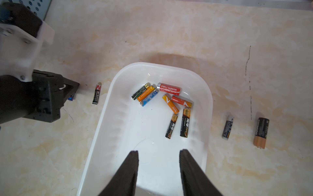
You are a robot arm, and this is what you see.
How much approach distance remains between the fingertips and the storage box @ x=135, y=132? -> 4.3 inches
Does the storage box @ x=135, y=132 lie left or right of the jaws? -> left
